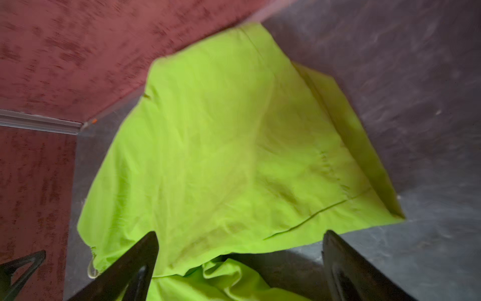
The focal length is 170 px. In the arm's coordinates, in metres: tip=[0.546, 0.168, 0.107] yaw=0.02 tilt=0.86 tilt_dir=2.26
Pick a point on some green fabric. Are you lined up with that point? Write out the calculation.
Green fabric: at (241, 164)
Going straight down, the gripper lands at: (279, 219)
Offset right in the image ≈ -0.041 m
Offset up in the image ≈ 0.046 m
Image right, in the arm's axes = (cos(yaw), sin(yaw)) = (cos(0.02), sin(0.02)) = (1.000, 0.020)
Image up, in the arm's axes = (-sin(yaw), cos(yaw)) = (-0.020, 1.000)
Move = offset right × image right + offset up × image up = -0.041 × (1.000, 0.020) + 0.046 × (-0.020, 1.000) = (-0.042, 0.045) m
New position = tip + move = (0.546, 0.168) + (-0.042, 0.045) = (0.504, 0.213) m
Distance to move = √((-0.042)² + 0.045²) = 0.062 m
Lined up (within 0.02 m)? 0.062 ≥ 0.02, so no
